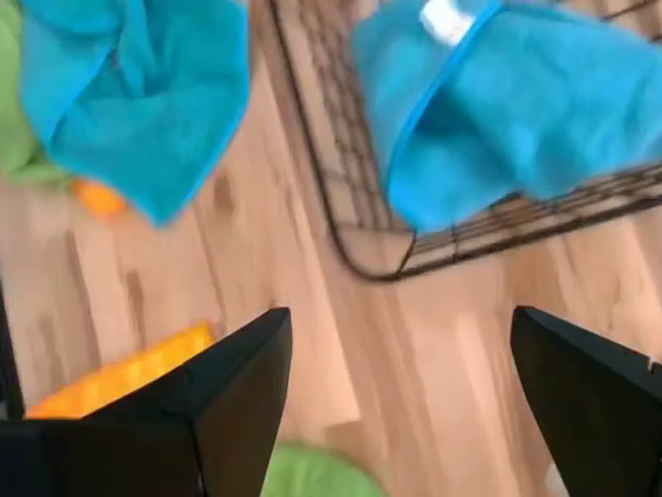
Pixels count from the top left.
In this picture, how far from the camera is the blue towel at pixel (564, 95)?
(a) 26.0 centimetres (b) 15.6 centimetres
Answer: a
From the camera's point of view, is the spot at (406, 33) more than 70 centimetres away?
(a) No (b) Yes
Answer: a
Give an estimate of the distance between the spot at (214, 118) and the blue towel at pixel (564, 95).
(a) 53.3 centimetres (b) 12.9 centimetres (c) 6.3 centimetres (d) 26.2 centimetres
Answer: d
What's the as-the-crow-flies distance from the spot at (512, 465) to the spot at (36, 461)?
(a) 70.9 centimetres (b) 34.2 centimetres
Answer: b
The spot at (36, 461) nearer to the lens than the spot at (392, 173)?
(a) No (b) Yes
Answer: b
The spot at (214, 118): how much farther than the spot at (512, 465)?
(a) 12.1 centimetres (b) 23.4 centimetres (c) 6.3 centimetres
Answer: c
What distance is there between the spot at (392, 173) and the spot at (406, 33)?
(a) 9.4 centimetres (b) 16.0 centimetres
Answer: a
